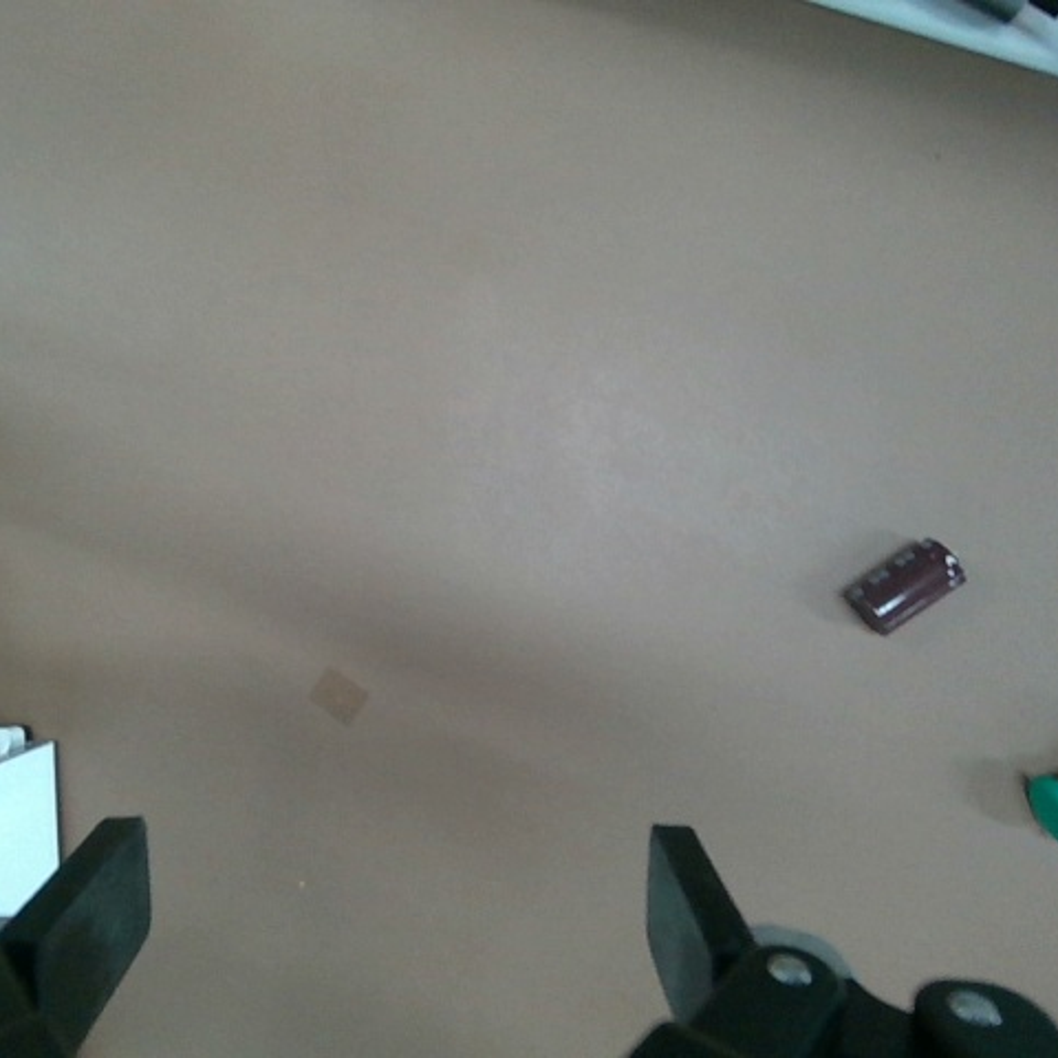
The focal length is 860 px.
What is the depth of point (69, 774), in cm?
52.2
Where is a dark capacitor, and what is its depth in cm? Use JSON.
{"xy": [924, 571], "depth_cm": 44.2}
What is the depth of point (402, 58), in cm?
49.4
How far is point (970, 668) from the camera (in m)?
0.464
